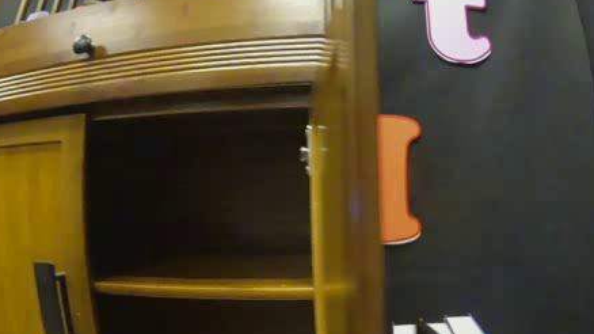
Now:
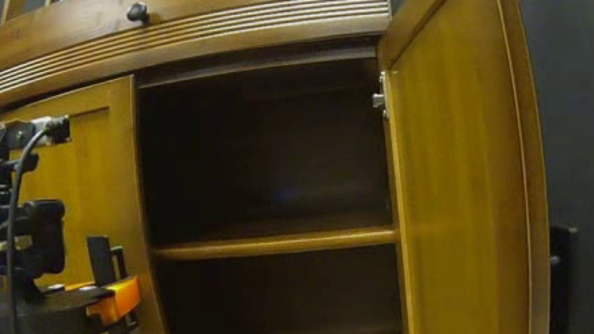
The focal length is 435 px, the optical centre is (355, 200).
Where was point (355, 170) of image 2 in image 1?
[306, 211]
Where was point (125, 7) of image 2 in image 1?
[74, 38]
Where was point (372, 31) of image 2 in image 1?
[305, 81]
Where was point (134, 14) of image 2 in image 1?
[80, 47]
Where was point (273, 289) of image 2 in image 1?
[216, 323]
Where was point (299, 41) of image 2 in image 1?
[235, 87]
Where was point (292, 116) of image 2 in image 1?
[248, 151]
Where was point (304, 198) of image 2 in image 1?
[252, 236]
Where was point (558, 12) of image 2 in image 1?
[535, 58]
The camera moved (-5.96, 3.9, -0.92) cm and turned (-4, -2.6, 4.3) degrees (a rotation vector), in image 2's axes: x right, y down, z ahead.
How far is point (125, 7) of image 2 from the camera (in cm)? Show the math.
Match in image 1: (74, 38)
Lens distortion: too large to triangulate
Depth ≈ 45.5 cm
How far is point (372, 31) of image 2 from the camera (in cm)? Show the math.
Match in image 1: (305, 81)
Lens distortion: too large to triangulate
Depth ≈ 45.0 cm
